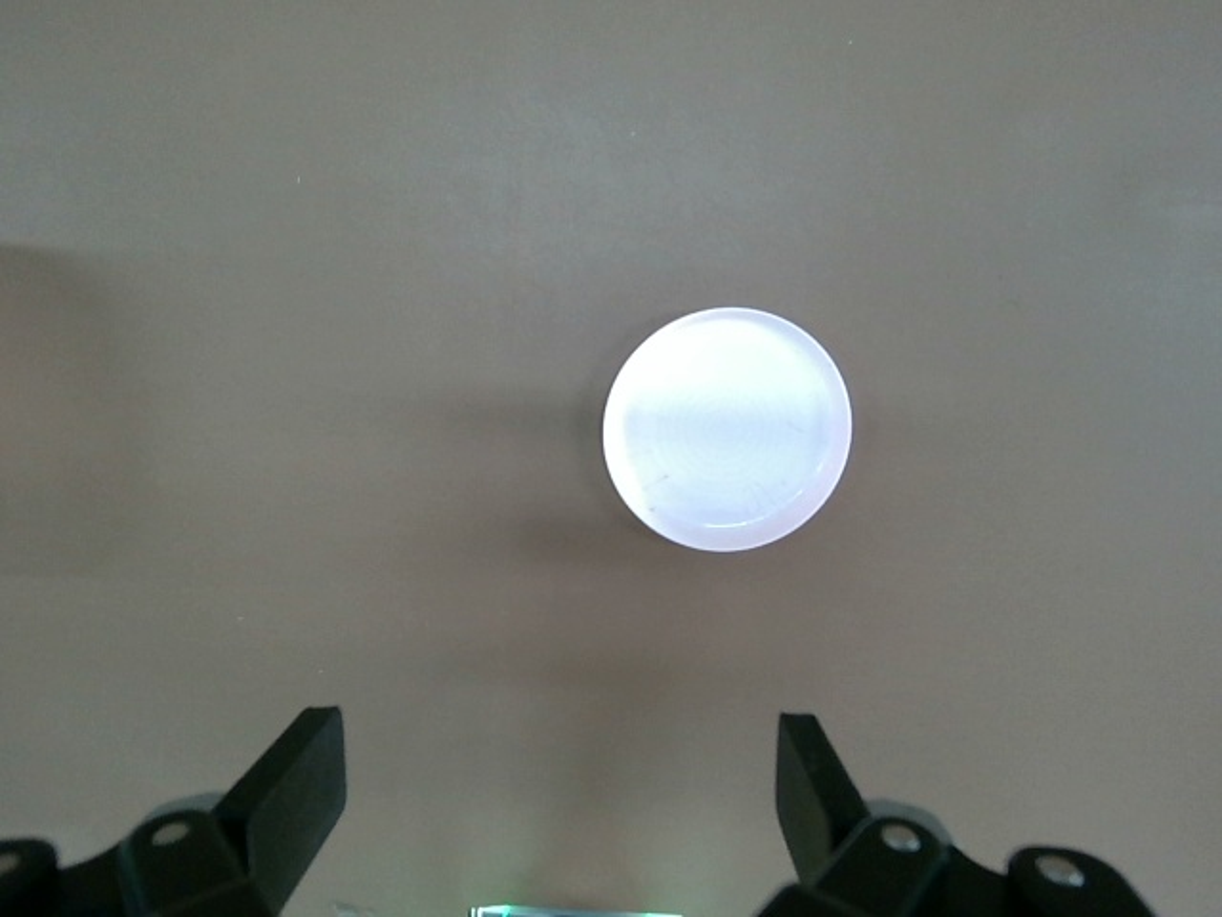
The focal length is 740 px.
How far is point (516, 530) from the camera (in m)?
0.587
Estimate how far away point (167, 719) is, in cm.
62.5
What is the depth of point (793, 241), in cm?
53.8
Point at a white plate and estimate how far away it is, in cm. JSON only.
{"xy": [728, 421], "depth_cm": 56.4}
